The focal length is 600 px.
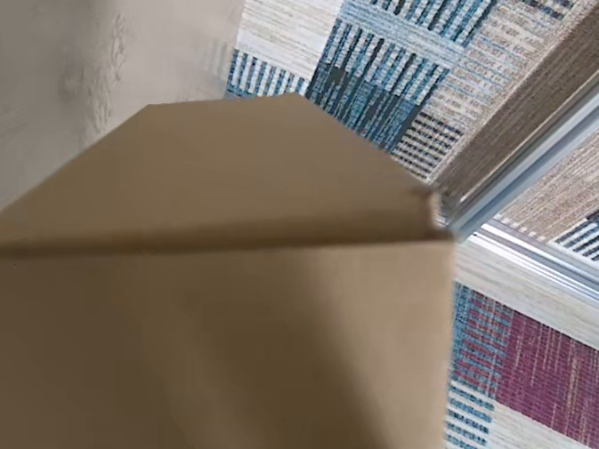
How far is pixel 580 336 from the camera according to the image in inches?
35.20

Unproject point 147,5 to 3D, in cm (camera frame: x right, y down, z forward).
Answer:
(-9.6, -12.5, 36.3)

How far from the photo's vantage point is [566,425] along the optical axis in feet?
2.719

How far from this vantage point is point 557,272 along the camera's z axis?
2.972ft

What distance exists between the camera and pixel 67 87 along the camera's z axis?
289 mm

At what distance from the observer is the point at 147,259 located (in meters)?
0.053

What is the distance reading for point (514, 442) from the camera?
2.616 ft

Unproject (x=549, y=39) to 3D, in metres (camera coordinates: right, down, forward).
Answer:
(0.247, -0.174, 0.651)

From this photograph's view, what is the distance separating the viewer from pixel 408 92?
2.507ft

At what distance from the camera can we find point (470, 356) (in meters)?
0.830

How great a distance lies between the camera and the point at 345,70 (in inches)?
30.27

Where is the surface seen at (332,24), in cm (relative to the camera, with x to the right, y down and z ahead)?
(3.2, -21.9, 72.1)
